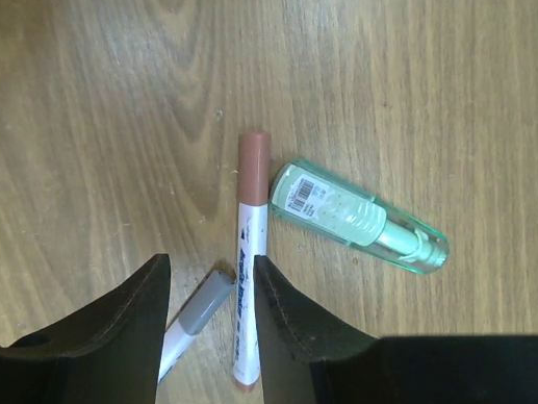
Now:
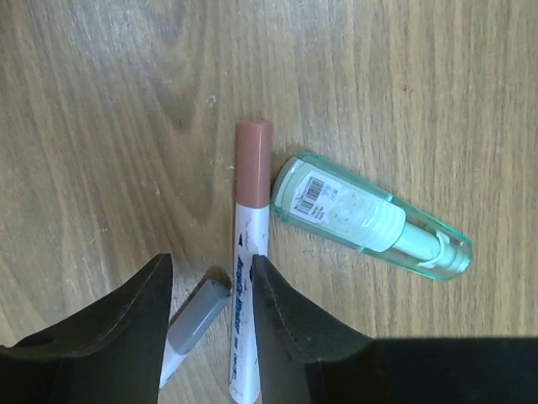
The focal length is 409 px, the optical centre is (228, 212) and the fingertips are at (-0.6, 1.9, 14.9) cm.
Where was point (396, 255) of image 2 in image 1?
[380, 250]
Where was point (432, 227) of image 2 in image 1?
[412, 226]
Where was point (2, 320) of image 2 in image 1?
[36, 302]
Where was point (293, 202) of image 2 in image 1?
[287, 200]
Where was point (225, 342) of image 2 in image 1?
[229, 326]
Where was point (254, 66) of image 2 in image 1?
[255, 85]
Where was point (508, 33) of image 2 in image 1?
[474, 58]
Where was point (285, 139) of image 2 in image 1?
[281, 147]
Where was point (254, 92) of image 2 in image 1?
[254, 107]
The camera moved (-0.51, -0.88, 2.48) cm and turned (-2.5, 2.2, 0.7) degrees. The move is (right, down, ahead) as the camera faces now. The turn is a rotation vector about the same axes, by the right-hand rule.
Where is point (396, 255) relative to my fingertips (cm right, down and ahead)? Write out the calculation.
Match in image 1: (380, 250)
Lens distortion: small
Corrected for the turn = (380, 250) rotated by (2.5, -2.2, -0.7) degrees = (362, 230)
Parallax in x = 362 - 396 = -34 px
Pixels from centre = 362 - 228 = 134 px
Depth = (focal length * move right - pixels from centre * move ahead) / parallax = (409 * (-0.51) - 134 * 2.48) / (-34) = (-208.59 - 332.32) / (-34) = -540.91 / (-34) = 15.9 cm
Right of the camera = (x - centre x) * depth / focal length = (396 - 228) * 15.9 / 409 = 6.5 cm
Down from the camera = (y - centre y) * depth / focal length = (255 - 212) * 15.9 / 409 = 1.7 cm
From the fingertips = (right, down, depth) - fingertips = (6.5, 1.7, 15.9) - (-0.6, 1.9, 14.9) = (7.1, -0.2, 1.0) cm
Would closing now pinch that exact spot? no
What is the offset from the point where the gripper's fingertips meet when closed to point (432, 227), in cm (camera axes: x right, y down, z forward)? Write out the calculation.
Match in image 1: (412, 226)
Lens distortion: small
Corrected for the turn = (412, 226) rotated by (2.5, -2.2, -0.7) degrees = (393, 206)
Parallax in x = 393 - 432 = -39 px
Pixels from centre = 393 - 228 = 165 px
Depth = (focal length * move right - pixels from centre * move ahead) / parallax = (409 * (-0.51) - 165 * 2.48) / (-39) = (-208.59 - 409.2) / (-39) = -617.79 / (-39) = 15.8 cm
Right of the camera = (x - centre x) * depth / focal length = (432 - 228) * 15.8 / 409 = 7.9 cm
Down from the camera = (y - centre y) * depth / focal length = (227 - 212) * 15.8 / 409 = 0.6 cm
From the fingertips = (right, down, depth) - fingertips = (7.9, 0.6, 15.8) - (-0.6, 1.9, 14.9) = (8.5, -1.3, 0.9) cm
Would closing now pinch that exact spot? no
